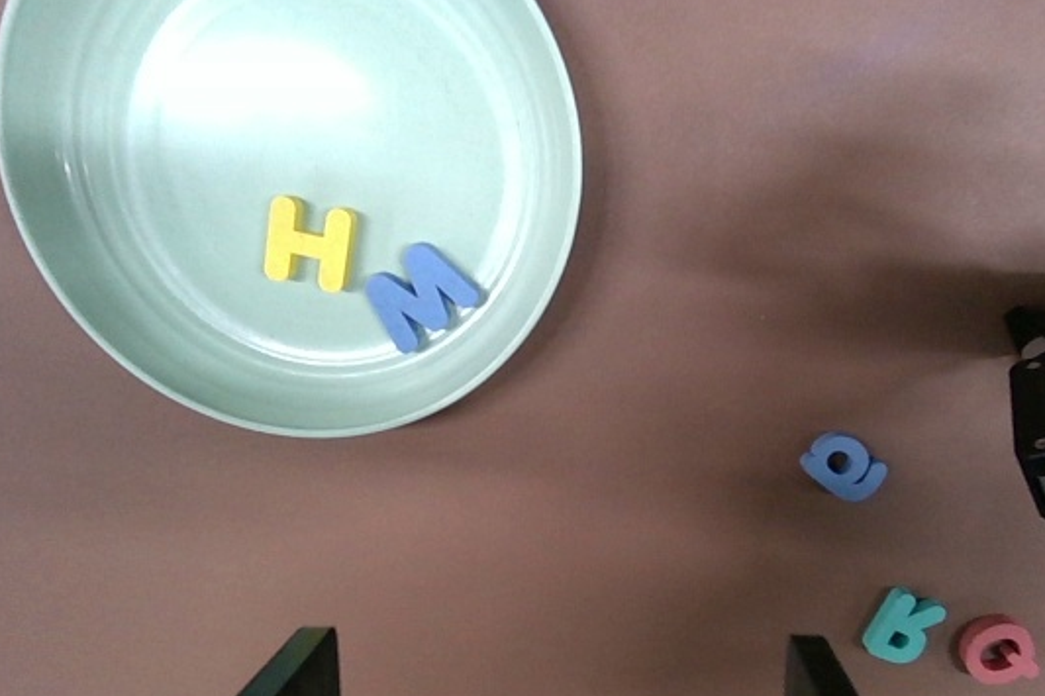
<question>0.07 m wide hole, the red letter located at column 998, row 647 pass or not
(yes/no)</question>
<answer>yes</answer>
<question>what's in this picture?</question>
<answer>A pale green dish holding a yellow H and a blue M sits on a brown surface, with blue, teal and red letters lying to the lower right and dark gripper parts at the edges.</answer>
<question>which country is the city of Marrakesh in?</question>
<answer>Morocco</answer>
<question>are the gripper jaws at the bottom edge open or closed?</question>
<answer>They're open, with a wide gap between them.</answer>
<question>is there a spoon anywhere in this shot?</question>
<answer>No, there's no spoon in view.</answer>
